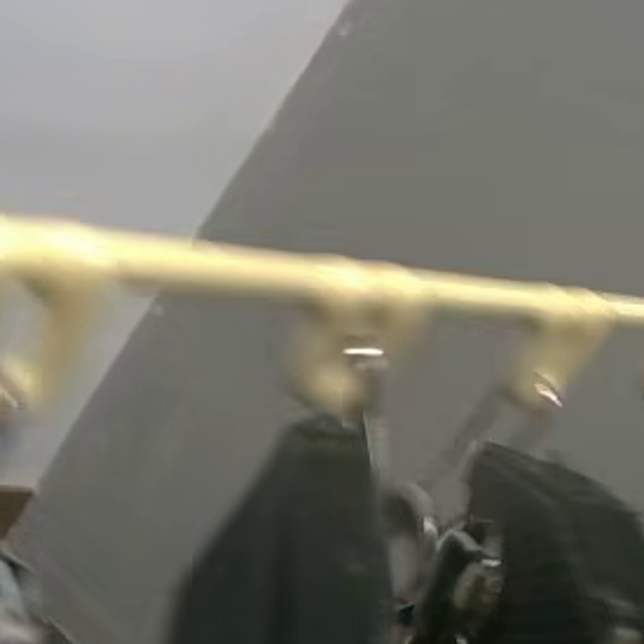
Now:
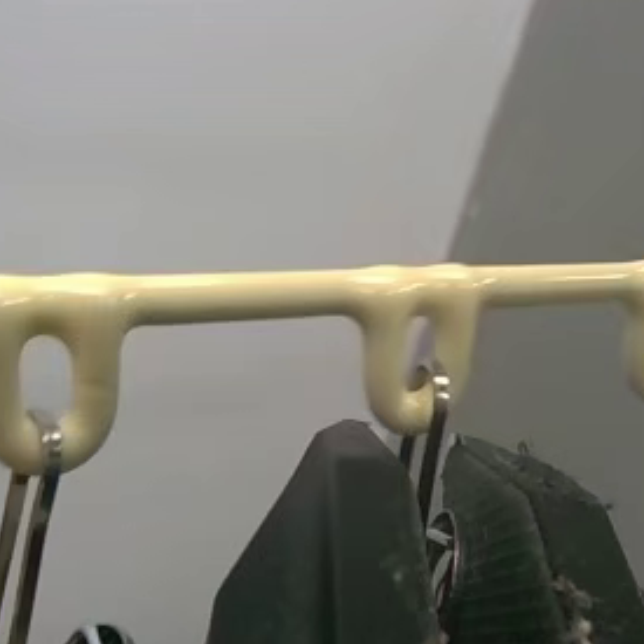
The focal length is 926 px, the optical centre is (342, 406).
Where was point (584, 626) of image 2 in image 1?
on the gripper
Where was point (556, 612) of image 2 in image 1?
on the gripper
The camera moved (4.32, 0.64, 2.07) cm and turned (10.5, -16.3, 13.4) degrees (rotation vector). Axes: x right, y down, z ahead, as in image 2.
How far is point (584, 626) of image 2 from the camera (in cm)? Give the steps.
Match in image 1: it moves with the camera, so can't triangulate
Depth ≈ 6.9 cm
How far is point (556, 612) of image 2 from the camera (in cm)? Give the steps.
Match in image 1: it moves with the camera, so can't triangulate
Depth ≈ 7.0 cm
